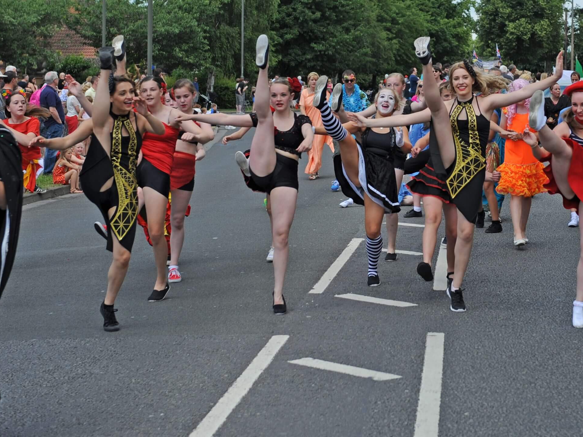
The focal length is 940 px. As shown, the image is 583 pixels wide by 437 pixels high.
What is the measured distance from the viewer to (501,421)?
473cm

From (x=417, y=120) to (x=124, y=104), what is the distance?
2203 mm

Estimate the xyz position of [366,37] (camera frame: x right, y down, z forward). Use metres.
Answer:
(5.61, -13.56, 70.67)

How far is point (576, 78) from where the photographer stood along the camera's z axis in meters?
17.6

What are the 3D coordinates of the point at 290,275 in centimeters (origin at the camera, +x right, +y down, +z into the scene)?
(-1, 53, 867)

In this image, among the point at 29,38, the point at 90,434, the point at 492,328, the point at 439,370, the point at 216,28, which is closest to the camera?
the point at 90,434

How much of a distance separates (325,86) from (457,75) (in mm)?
1072

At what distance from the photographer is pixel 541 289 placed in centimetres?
804

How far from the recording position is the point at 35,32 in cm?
4247

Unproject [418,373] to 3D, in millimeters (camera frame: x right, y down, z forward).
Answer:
(747, 916, 5561)

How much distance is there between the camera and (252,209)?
44.7 feet

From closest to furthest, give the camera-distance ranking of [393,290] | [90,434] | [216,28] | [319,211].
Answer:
[90,434]
[393,290]
[319,211]
[216,28]

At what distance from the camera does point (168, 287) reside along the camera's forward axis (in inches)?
309

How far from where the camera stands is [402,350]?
6.09 meters

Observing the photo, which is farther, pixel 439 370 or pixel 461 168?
pixel 461 168

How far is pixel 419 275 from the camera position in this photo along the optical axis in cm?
855

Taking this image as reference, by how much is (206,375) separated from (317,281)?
9.76 feet

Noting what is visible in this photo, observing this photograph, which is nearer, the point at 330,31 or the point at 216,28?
the point at 216,28

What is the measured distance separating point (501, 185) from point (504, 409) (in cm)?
592

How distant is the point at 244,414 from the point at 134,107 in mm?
3127

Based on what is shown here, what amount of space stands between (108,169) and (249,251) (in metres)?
3.52

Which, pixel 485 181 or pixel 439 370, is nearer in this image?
pixel 439 370

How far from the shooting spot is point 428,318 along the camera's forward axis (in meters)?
6.99
